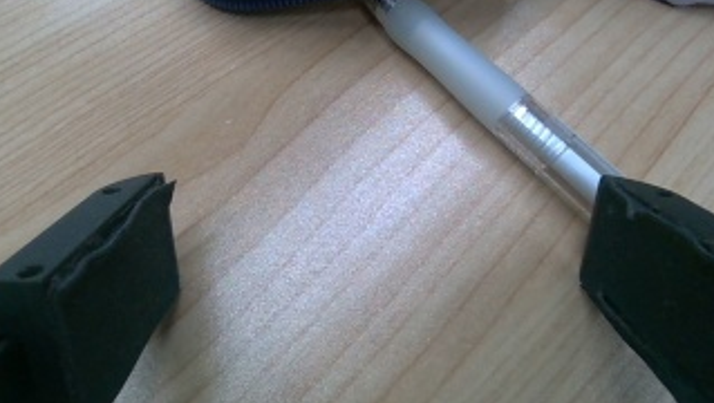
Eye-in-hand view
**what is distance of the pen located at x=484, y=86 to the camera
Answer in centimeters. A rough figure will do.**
About 11 cm

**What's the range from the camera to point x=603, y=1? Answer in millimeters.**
About 135 mm

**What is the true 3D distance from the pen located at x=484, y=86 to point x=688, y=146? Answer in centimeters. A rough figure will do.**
About 5 cm

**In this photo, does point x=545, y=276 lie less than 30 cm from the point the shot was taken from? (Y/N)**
Y

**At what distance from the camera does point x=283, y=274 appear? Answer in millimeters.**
About 100 mm

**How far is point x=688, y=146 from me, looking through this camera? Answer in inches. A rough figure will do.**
About 5 in

